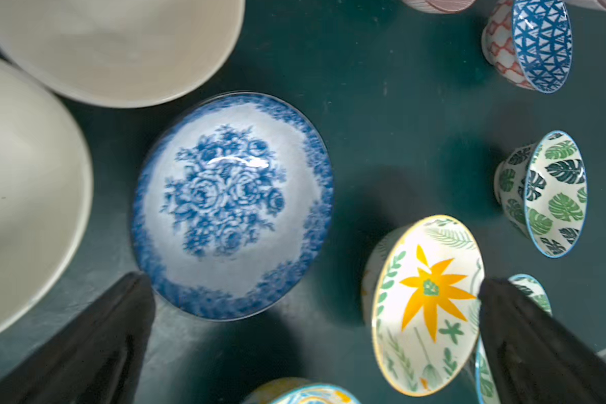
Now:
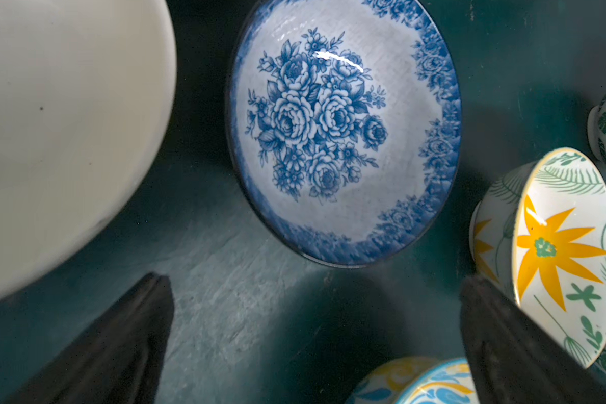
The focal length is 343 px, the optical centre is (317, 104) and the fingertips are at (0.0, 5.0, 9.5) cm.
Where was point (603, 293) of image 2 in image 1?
[466, 330]
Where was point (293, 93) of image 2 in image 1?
[209, 172]
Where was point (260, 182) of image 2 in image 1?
[165, 251]
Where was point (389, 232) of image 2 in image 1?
[264, 291]
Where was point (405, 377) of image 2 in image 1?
[271, 395]
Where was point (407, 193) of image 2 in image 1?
[288, 257]
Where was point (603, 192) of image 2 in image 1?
[474, 248]
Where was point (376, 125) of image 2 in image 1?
[278, 196]
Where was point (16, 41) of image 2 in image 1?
out of view
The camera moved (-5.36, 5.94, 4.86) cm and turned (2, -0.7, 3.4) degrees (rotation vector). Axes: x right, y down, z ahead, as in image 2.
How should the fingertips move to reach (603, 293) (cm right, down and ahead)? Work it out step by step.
Match in image 1: (466, 330)
Lens distortion: small
Corrected for the turn = (466, 330) rotated by (-2, 0.7, -3.4) degrees = (489, 339)
Shift in x = 489 − 603 = -114 px
Pixels from centre = 489 − 317 = 172 px
Depth = (focal length × move right − pixels from centre × move ahead) ÷ shift = (343 × (-5.36) − 172 × 4.86) ÷ (-114) = (-1838.48 − 835.92) ÷ (-114) = -2674.4 ÷ (-114) = 23.5 cm
Right of the camera ≈ 19.7 cm
Down from the camera ≈ 12.2 cm
From the fingertips = (right, down, depth) − fingertips = (19.7, 12.2, 23.5) − (0.0, 5.0, 9.5) = (19.7, 7.2, 14.0) cm
Between the fingers? no
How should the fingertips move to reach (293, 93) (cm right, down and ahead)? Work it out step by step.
Match in image 1: (209, 172)
Lens distortion: small
Corrected for the turn = (209, 172) rotated by (-2, 0.7, -3.4) degrees = (217, 190)
Shift in y = 190 − 93 = 97 px
Pixels from centre = 190 − 104 = 86 px
Depth = (focal length × move down − pixels from centre × move ahead) ÷ shift = (343 × 5.94 − 86 × 4.86) ÷ 97 = (2037.42 − 417.96) ÷ 97 = 1619.46 ÷ 97 = 16.7 cm
Right of the camera = (x − centre x) × depth ÷ focal length = (293 − 317) × 16.7 ÷ 343 = -1.2 cm
Down from the camera = (y − centre y) × depth ÷ focal length = (93 − 104) × 16.7 ÷ 343 = -0.5 cm
From the fingertips = (right, down, depth) − fingertips = (-1.2, -0.5, 16.7) − (0.0, 5.0, 9.5) = (-1.2, -5.5, 7.2) cm
Between the fingers? no
